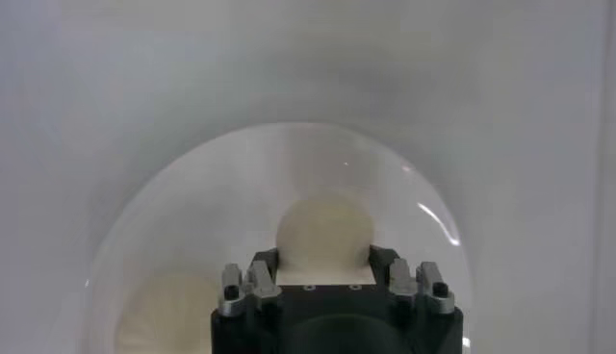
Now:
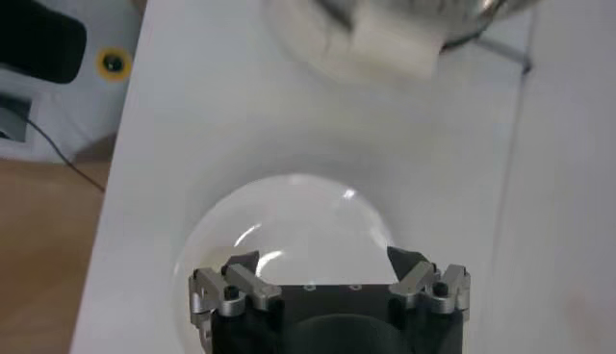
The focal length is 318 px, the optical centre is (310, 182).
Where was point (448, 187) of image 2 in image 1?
[533, 107]
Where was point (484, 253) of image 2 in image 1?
[604, 206]
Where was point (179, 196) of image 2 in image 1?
[73, 188]
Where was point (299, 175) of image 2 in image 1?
[284, 119]
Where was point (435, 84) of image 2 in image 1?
out of view
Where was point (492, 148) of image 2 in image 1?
[597, 34]
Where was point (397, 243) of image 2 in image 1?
[467, 212]
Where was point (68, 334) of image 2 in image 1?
out of view
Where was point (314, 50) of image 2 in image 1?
out of view
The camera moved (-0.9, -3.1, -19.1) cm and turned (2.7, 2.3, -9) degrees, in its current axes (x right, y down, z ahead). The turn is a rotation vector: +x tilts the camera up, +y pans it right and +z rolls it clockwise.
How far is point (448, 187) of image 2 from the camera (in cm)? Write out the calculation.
Match in image 1: (533, 107)
Lens distortion: small
Corrected for the turn = (533, 107) rotated by (-2.7, -2.3, 9) degrees = (520, 158)
Shift in x = 520 - 448 = 72 px
Pixels from centre = 520 - 310 = 210 px
Depth = (focal length · move right - pixels from centre · move ahead) / shift = (318 · (-0.9) - 210 · (-19.1)) / 72 = (-286.2 - (-4011)) / 72 = 3724.8 / 72 = 51.7 cm
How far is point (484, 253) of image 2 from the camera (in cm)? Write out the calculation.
Match in image 1: (604, 206)
Lens distortion: small
Corrected for the turn = (604, 206) rotated by (-2.7, -2.3, 9) degrees = (575, 264)
Shift in x = 575 - 484 = 91 px
Pixels from centre = 575 - 310 = 265 px
Depth = (focal length · move right - pixels from centre · move ahead) / shift = (318 · (-0.9) - 265 · (-19.1)) / 91 = (-286.2 - (-5061.5)) / 91 = 4775.3 / 91 = 52.5 cm
